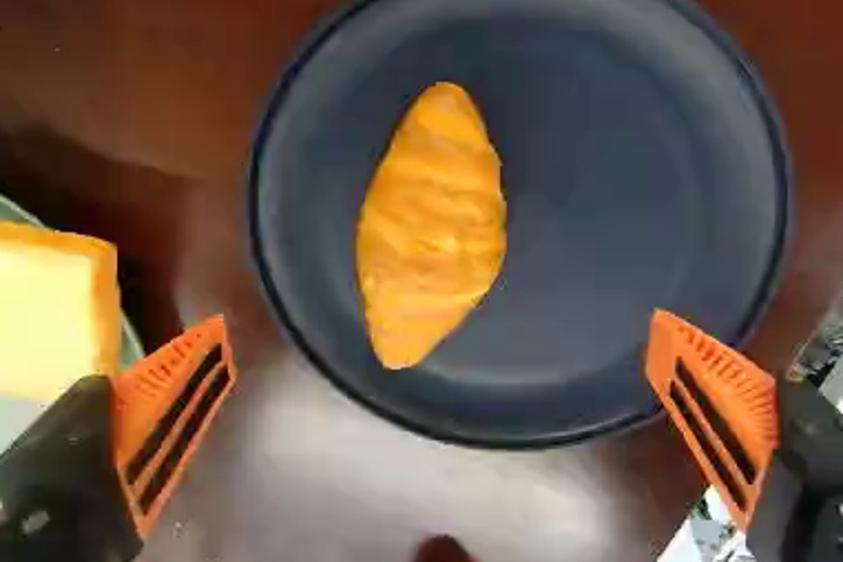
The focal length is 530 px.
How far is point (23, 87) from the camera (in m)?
0.267
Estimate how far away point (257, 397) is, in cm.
33.0
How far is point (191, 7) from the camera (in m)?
0.245
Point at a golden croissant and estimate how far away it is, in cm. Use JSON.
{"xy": [430, 244], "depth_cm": 22.4}
